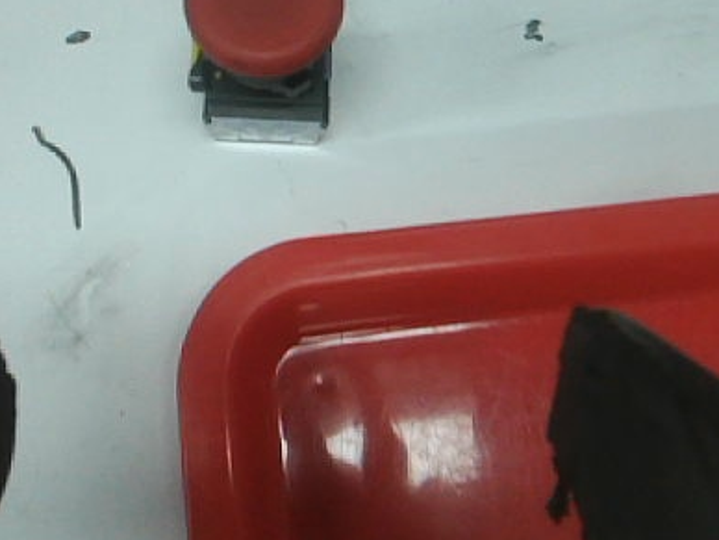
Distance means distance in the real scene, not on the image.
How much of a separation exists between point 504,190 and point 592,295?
40 millimetres

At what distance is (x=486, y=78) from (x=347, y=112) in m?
0.046

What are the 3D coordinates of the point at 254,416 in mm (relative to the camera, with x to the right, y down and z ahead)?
(-28, 39, 251)

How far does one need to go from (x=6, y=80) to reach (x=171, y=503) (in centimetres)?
13.7

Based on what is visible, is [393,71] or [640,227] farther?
[393,71]

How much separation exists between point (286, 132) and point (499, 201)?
68mm

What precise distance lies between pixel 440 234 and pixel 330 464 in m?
0.072

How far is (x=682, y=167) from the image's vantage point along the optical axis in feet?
0.937

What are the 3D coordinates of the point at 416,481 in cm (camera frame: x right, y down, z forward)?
(1.5, 5.8, 26.5)

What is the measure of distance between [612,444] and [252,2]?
14.3 cm

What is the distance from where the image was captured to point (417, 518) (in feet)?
0.864

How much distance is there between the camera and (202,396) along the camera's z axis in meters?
0.233

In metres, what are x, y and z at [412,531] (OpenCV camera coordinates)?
(0.014, 0.071, 0.263)

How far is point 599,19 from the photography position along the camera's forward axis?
0.295m

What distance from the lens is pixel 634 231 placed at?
249 mm

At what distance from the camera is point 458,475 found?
0.873ft

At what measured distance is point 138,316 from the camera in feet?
0.870

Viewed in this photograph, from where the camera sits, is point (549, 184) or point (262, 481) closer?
point (262, 481)

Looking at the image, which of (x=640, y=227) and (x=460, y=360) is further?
(x=460, y=360)

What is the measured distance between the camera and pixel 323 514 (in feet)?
0.856

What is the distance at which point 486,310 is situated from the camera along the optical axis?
0.877 feet
